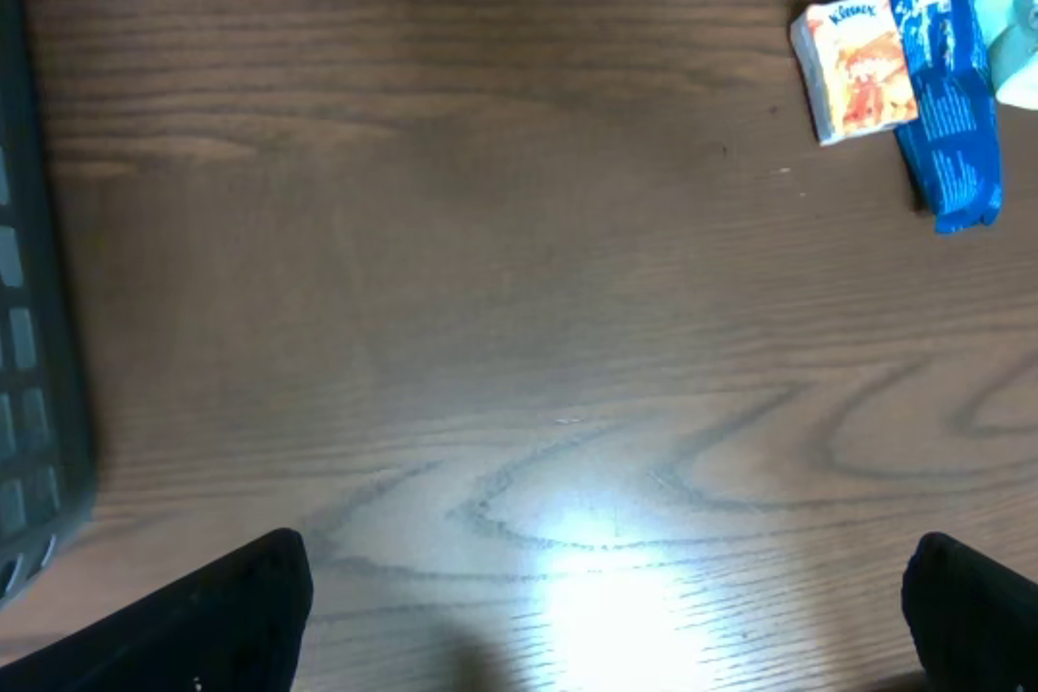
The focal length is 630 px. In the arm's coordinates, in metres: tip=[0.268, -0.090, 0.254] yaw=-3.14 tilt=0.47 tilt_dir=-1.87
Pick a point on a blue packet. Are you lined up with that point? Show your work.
Blue packet: at (950, 142)
Where the gripper would land: (530, 398)
Offset right in the picture ≈ 0.241 m
Offset up in the picture ≈ 0.152 m
Picture right, in the arm's axes = (cos(yaw), sin(yaw)) = (cos(-3.14), sin(-3.14)) = (-1.000, -0.002)
Picture up, in the arm's axes = (-sin(yaw), cos(yaw)) = (0.002, -1.000)
Move = offset right × picture right + offset up × picture up = 0.241 × (-1.000, -0.002) + 0.152 × (0.002, -1.000) = (-0.241, -0.152) m
New position = tip + move = (0.268, -0.090) + (-0.241, -0.152) = (0.027, -0.242) m
Distance to move = √((-0.241)² + (-0.152)²) = 0.285 m
Lined up (within 0.02 m)? 0.285 ≥ 0.02, so no
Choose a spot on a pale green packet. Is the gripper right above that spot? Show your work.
Pale green packet: at (1035, 26)
Where the gripper would land: (530, 398)
Offset right in the picture ≈ 0.295 m
Offset up in the picture ≈ 0.224 m
Picture right, in the arm's axes = (cos(yaw), sin(yaw)) = (cos(-3.14), sin(-3.14)) = (-1.000, -0.002)
Picture up, in the arm's axes = (-sin(yaw), cos(yaw)) = (0.002, -1.000)
Move = offset right × picture right + offset up × picture up = 0.295 × (-1.000, -0.002) + 0.224 × (0.002, -1.000) = (-0.295, -0.225) m
New position = tip + move = (0.268, -0.090) + (-0.295, -0.225) = (-0.027, -0.315) m
Distance to move = √((-0.295)² + (-0.225)²) = 0.371 m
Lined up (within 0.02 m)? 0.371 ≥ 0.02, so no
